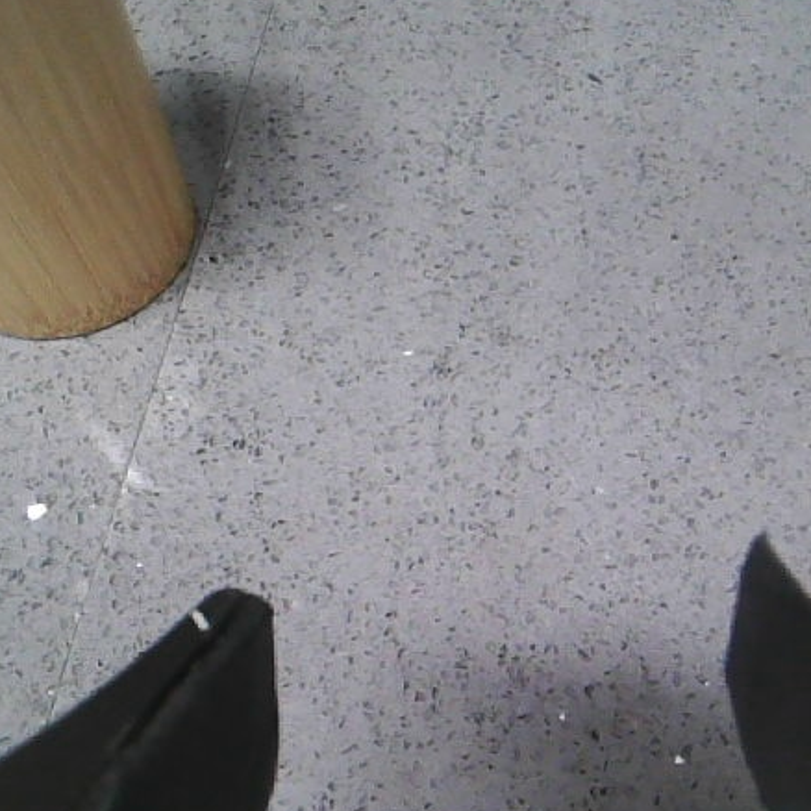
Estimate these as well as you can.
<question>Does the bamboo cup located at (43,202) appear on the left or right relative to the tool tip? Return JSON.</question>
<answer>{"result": "left"}</answer>
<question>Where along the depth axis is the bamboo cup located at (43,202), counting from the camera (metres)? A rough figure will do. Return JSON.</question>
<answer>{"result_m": 0.23}</answer>
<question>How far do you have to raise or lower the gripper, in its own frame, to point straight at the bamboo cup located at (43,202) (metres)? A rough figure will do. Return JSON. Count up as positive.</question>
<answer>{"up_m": 0.04}</answer>
